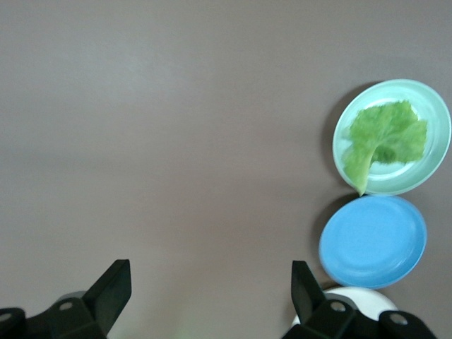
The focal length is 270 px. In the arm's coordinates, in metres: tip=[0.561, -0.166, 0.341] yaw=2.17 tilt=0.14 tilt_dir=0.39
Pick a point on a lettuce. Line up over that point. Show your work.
Lettuce: pixel (386, 133)
Spot straight below the gripper: (228, 163)
Offset right in the image ≈ 0.273 m
Offset up in the image ≈ 0.054 m
Image right, in the arm's axes = (cos(yaw), sin(yaw)) = (cos(2.17), sin(2.17)) = (-0.564, 0.826)
Image up, in the arm's axes = (-sin(yaw), cos(yaw)) = (-0.826, -0.564)
Move = offset right * image right + offset up * image up = 0.273 * (-0.564, 0.826) + 0.054 * (-0.826, -0.564) = (-0.199, 0.195) m
Goal = tip + move = (0.561, -0.166) + (-0.199, 0.195) = (0.362, 0.029) m
Length of the move = sqrt((-0.199)^2 + 0.195^2) = 0.279 m
Lined up already (within 0.02 m)? 0.279 >= 0.02, so no
